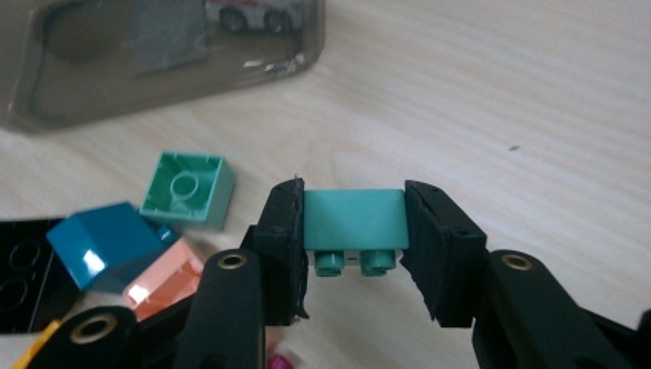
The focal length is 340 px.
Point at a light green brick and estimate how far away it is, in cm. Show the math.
Position in the image: (188, 188)
Endpoints: (152, 179), (229, 199)
Apparent span = sqrt((229 - 152)**2 + (199 - 179)**2) = 80 px
True span ~ 3.6 cm
Distance = focal length * true span / apparent span = 340 * 3.6 / 80 = 15.3 cm
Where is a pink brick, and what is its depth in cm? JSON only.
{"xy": [165, 280], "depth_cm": 13.6}
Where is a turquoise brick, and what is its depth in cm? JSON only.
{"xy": [353, 220], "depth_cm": 9.4}
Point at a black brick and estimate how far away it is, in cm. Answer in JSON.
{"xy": [19, 272], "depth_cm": 14.2}
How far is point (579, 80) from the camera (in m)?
0.186
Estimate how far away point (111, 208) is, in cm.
15.0
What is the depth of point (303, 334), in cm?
14.4
